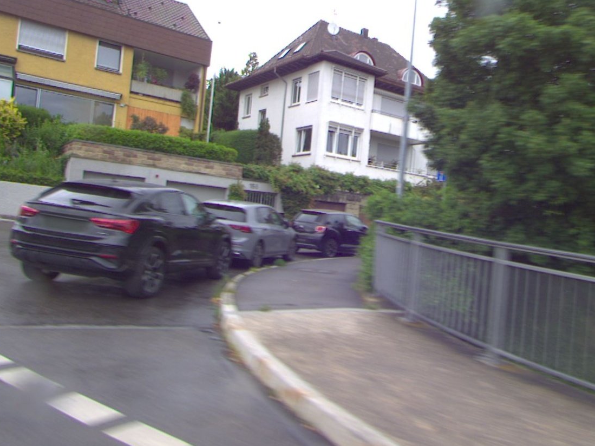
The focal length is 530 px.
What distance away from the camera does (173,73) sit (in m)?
31.5

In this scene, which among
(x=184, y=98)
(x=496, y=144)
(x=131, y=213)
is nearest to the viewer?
(x=131, y=213)

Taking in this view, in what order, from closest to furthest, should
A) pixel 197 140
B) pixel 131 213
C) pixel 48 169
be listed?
pixel 131 213
pixel 48 169
pixel 197 140

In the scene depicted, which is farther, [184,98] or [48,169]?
[184,98]

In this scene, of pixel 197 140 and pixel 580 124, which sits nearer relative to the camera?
pixel 580 124

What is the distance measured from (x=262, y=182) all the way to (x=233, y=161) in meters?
1.61

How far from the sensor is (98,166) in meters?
21.6

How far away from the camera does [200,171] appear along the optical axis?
23.7 m

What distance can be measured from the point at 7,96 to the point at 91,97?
11.4 ft

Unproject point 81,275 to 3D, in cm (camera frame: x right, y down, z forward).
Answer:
(-277, 65, 723)

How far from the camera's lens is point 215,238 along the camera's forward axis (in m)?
9.71

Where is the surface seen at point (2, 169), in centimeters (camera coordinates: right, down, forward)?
(-1066, -190, 2062)

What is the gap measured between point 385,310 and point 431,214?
4060mm

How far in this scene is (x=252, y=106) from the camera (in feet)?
137

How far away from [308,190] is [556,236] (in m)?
17.5

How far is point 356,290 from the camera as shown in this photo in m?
8.96

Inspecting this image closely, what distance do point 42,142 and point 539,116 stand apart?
20.1 metres

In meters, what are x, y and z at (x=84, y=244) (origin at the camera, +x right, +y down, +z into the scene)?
(-2.67, 0.26, 7.06)

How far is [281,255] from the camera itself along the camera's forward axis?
14.0 metres

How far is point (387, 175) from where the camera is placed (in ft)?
119

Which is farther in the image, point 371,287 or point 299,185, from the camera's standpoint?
point 299,185

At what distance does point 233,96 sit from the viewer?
4617cm

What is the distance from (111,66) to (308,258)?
1718cm
